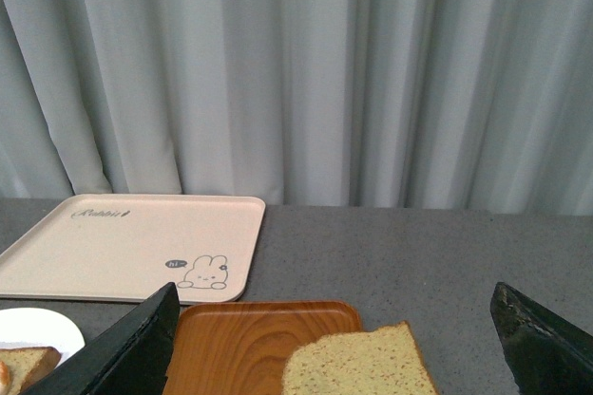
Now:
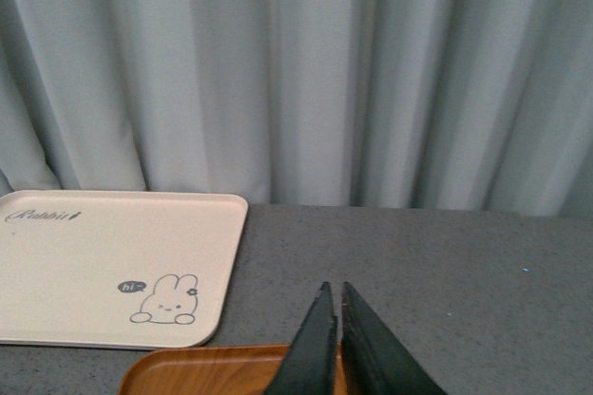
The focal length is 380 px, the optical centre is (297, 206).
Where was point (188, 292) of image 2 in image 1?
[220, 268]
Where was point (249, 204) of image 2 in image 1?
[266, 205]
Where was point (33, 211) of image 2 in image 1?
[92, 210]
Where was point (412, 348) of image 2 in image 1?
[393, 306]
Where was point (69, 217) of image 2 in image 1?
[121, 215]
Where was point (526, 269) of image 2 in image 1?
[490, 252]
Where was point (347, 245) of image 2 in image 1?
[346, 235]
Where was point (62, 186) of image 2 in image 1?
[113, 191]
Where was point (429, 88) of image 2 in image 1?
[409, 109]
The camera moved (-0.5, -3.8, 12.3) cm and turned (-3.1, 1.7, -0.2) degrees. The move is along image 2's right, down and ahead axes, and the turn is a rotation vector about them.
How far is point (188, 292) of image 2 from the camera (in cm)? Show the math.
Match in image 1: (220, 268)
Lens distortion: small
Without the rotation = (220, 268) rotated by (3.1, -1.7, 0.2) degrees = (209, 247)
Disparity in y = 247 - 292 = -45 px
Pixels from centre = 247 - 206 = 41 px
Depth = (focal length * move down - pixels from centre * move ahead) / disparity = (380 * (-3.8) - 41 * 12.3) / (-45) = (-1444 - 504.3) / (-45) = -1948.3 / (-45) = 43.3 cm
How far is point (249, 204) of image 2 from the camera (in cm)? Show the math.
Match in image 1: (266, 205)
Lens distortion: small
Without the rotation = (266, 205) rotated by (3.1, -1.7, 0.2) degrees = (255, 184)
Disparity in y = 184 - 204 = -20 px
Pixels from centre = 184 - 206 = -22 px
Depth = (focal length * move down - pixels from centre * move ahead) / disparity = (380 * (-3.8) - (-22) * 12.3) / (-20) = (-1444 - (-270.6)) / (-20) = -1173.4 / (-20) = 58.7 cm
